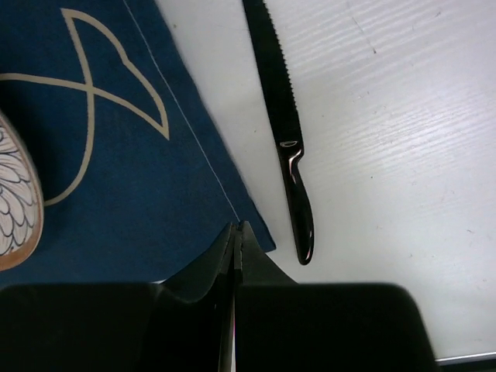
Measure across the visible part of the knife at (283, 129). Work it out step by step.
Real span: about 1.8 cm
Endpoints: (273, 132), (299, 127)
Apparent span = sqrt((299 - 273)^2 + (132 - 127)^2) = 26 px
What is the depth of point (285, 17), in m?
0.181
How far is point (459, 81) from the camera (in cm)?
18.8
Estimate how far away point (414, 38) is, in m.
0.179
